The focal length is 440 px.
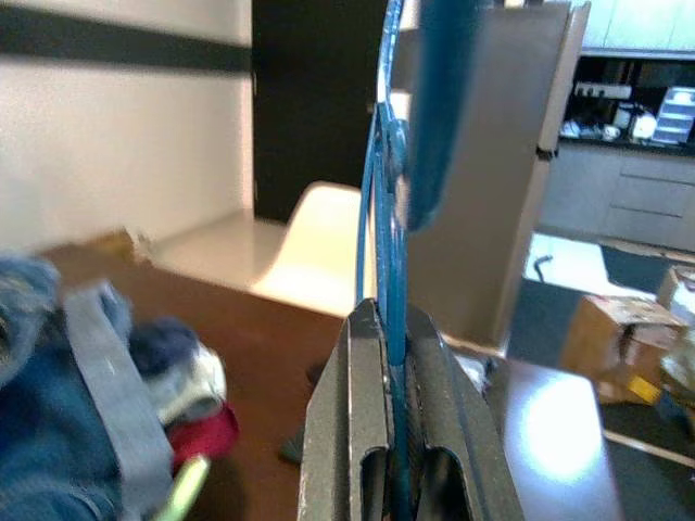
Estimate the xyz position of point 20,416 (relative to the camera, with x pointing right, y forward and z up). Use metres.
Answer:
(-0.210, 0.282, -0.103)

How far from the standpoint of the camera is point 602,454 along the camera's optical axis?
1.577 feet

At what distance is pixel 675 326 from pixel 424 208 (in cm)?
182.9

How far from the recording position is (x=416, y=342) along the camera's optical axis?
0.273 ft

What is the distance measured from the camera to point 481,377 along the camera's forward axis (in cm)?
51.5

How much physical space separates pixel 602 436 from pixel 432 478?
21.57 inches

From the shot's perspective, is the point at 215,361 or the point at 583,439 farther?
the point at 583,439

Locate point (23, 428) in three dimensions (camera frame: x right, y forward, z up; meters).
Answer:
(-0.205, 0.279, -0.109)

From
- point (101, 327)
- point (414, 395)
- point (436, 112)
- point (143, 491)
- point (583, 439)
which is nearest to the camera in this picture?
point (436, 112)

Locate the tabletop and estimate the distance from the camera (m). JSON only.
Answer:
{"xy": [554, 418], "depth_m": 0.526}

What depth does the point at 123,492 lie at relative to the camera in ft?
0.895

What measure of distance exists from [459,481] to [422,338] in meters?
0.027

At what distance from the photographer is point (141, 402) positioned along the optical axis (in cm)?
31.5

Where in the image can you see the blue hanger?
(383,207)

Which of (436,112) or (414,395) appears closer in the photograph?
(436,112)

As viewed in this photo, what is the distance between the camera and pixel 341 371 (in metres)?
0.079

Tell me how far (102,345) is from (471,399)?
0.341 metres

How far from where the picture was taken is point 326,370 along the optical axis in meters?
0.080

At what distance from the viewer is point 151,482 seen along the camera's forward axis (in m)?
0.285
